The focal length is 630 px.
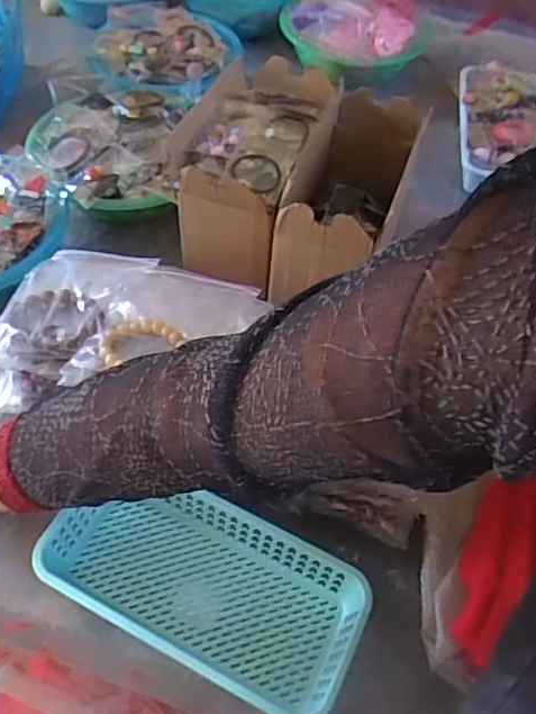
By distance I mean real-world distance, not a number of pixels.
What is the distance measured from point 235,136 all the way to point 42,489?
409 mm

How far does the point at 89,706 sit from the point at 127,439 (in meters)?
0.433

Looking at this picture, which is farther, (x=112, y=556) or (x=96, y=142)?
(x=96, y=142)

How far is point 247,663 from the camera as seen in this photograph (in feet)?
1.721

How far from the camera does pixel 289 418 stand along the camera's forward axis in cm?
29.4

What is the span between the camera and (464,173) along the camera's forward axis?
0.865m

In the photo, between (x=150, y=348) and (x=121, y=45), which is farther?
(x=121, y=45)

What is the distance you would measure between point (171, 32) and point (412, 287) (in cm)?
85.3

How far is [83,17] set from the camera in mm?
1077

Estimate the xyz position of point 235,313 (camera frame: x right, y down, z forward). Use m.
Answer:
(-0.030, -0.040, 0.579)

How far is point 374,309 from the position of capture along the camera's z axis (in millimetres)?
252

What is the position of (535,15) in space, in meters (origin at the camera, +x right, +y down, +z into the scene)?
(0.484, -0.619, 1.152)

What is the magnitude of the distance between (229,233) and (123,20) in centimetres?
51.5

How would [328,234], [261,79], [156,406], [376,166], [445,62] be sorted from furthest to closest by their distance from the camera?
[445,62] → [376,166] → [261,79] → [328,234] → [156,406]

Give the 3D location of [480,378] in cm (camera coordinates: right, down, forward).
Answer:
(7.4, 0.7, 22.1)

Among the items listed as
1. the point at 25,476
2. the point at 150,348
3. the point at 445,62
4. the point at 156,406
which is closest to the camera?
the point at 156,406

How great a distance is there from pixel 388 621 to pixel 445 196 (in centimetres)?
56.8

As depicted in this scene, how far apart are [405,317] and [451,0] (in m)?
1.148

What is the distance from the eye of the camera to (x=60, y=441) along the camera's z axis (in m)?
0.421

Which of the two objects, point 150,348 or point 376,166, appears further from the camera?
point 376,166

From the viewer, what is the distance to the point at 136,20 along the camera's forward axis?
3.171ft

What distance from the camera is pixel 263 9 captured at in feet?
3.527

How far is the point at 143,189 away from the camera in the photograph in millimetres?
764
